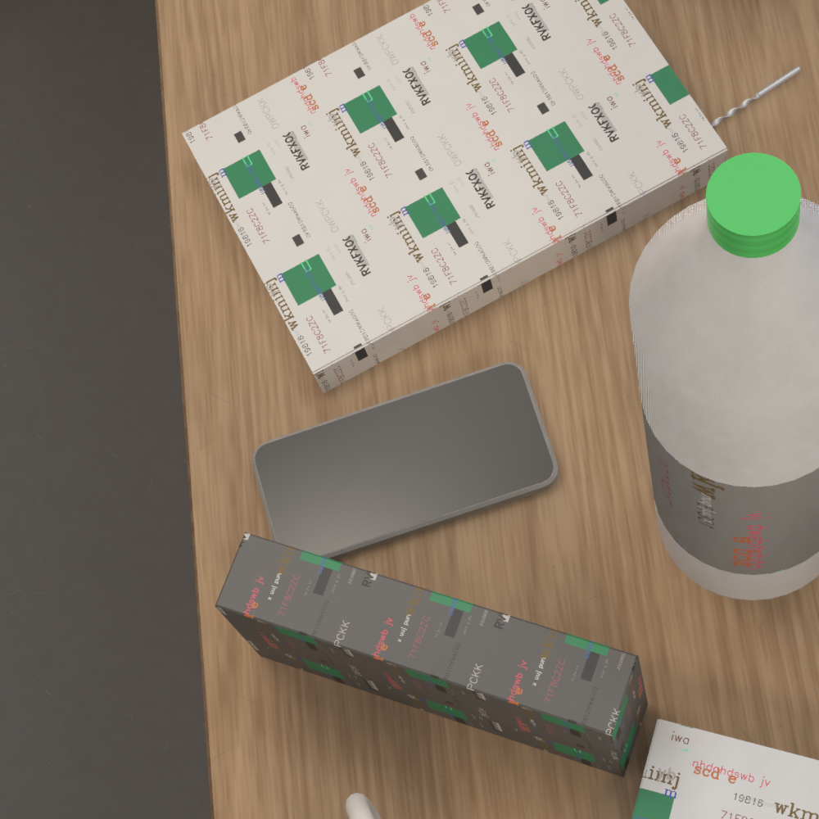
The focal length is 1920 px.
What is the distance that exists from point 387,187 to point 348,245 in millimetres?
36

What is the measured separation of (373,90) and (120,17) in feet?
3.485

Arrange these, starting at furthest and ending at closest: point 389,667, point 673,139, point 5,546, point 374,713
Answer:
point 5,546 → point 673,139 → point 374,713 → point 389,667

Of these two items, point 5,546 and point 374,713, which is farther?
point 5,546

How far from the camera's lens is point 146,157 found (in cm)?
191.5

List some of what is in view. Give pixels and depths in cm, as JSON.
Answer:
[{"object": "bottle", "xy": [734, 380], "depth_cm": 66.2}, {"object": "box", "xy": [437, 653], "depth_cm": 80.6}]

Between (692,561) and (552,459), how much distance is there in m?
0.091

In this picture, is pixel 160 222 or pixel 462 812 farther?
pixel 160 222

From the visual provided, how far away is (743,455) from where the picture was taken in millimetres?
710

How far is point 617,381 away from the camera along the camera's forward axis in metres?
0.933

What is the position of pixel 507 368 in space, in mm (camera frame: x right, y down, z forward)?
(48, -20, 936)

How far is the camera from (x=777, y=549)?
81.5 cm

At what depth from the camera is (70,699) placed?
171.4 centimetres

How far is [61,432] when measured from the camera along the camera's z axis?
1815mm

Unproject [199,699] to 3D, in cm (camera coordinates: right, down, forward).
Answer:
(-18.6, 25.6, 169.5)

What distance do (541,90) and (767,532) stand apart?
0.290 meters

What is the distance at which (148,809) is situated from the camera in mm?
1664

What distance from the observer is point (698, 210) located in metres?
0.663
